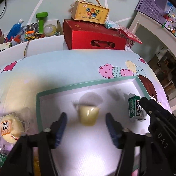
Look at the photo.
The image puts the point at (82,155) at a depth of 12.3 cm.
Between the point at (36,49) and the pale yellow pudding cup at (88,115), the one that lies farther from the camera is the point at (36,49).
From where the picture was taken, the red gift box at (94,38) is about 34.1 cm away.
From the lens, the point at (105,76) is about 24.3 cm away.
